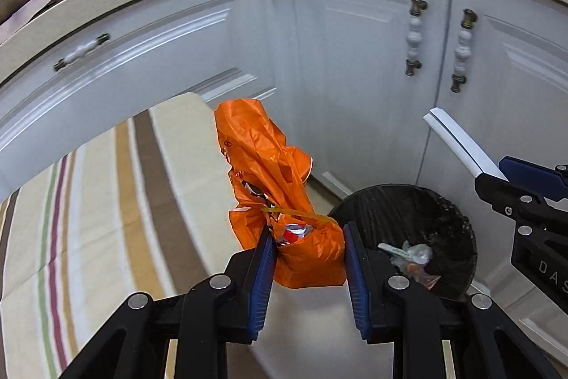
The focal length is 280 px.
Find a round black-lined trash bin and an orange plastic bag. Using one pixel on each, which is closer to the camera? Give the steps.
Round black-lined trash bin: pixel (389, 213), depth ≈ 50.4 cm
Orange plastic bag: pixel (269, 173), depth ≈ 11.0 cm
Comparison: 11.0 < 50.4
Closer to the camera: orange plastic bag
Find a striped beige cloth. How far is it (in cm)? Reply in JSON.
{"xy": [130, 213], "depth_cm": 21.1}
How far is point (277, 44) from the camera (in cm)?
61.0
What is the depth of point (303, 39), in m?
0.56
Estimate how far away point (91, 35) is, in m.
0.32
